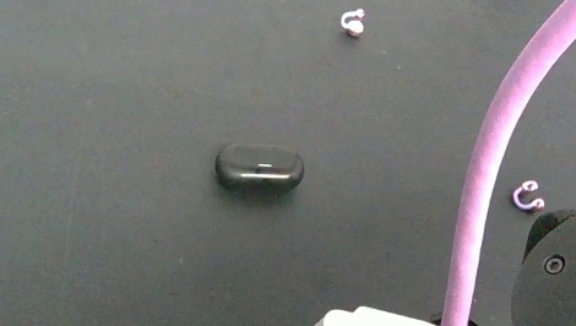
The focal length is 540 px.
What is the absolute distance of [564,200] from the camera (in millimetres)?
490

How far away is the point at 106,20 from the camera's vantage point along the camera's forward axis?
0.476 metres

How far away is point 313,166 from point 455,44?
275mm

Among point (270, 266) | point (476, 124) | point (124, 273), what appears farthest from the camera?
point (476, 124)

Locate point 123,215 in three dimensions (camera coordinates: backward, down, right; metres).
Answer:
(-0.363, 0.035, -0.110)

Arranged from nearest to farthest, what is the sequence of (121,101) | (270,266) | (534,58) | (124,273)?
(534,58) < (124,273) < (270,266) < (121,101)

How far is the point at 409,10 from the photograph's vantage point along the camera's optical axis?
62.0 centimetres

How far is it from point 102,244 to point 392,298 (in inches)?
7.95

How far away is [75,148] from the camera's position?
385 mm

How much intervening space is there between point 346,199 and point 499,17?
1.286ft

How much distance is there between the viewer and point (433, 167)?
0.471 m

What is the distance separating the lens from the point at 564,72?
2.070 feet

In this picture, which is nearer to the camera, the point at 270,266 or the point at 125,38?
the point at 270,266

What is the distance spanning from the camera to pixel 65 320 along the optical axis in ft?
1.020

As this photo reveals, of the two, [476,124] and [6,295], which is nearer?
[6,295]

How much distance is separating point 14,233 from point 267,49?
27.4 cm

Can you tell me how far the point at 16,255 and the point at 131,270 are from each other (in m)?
0.068

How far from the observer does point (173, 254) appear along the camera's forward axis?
0.355 metres

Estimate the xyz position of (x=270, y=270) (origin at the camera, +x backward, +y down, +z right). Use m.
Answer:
(-0.365, 0.074, -0.012)

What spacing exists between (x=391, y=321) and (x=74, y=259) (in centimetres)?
21.8

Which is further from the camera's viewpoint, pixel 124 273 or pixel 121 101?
pixel 121 101

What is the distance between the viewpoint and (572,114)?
58.3 cm

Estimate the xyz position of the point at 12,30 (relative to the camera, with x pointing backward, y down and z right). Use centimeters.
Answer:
(-44.1, -10.5, -21.8)
